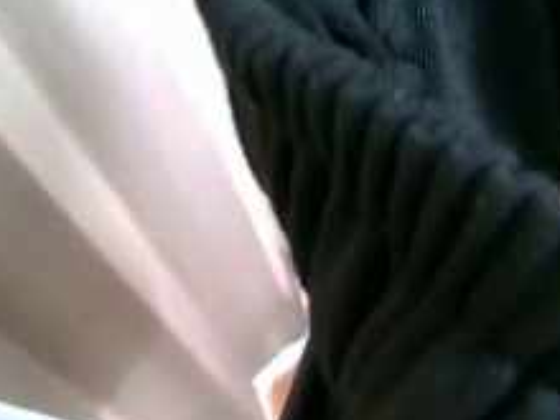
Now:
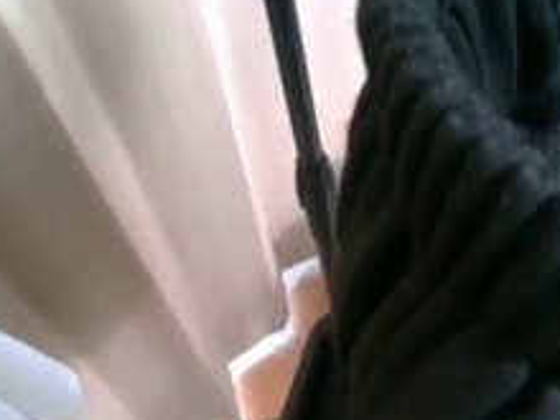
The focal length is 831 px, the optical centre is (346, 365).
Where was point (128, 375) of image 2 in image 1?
[153, 412]
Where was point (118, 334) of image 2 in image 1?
[135, 375]
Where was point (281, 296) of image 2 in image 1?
[295, 303]
